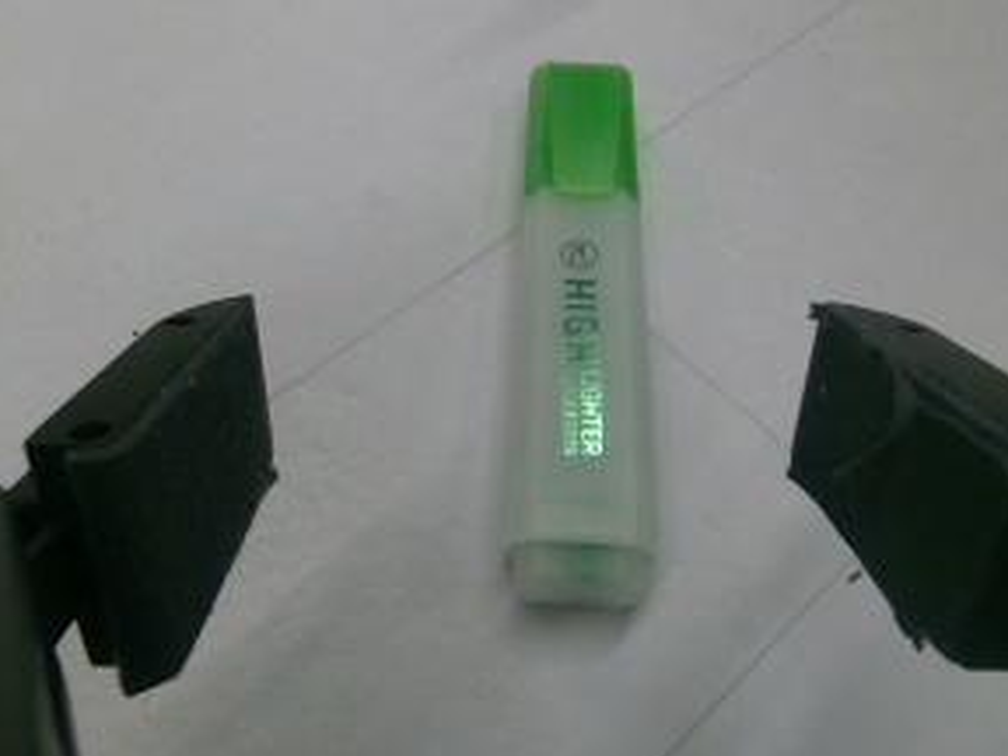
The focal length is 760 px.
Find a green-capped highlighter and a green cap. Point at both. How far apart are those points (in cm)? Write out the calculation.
Green-capped highlighter: pixel (582, 505), depth ≈ 12.3 cm
Green cap: pixel (582, 138), depth ≈ 16.0 cm
Gap in the image plane ≈ 7.4 cm
Depth gap = 16.0 - 12.3 = 3.7 cm
Total distance = √(gap in the image plane² + depth gap²) = √(7.4² + 3.7²) = 8.3 cm
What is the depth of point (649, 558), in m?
0.12
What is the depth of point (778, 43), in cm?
19.5
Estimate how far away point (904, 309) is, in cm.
15.7
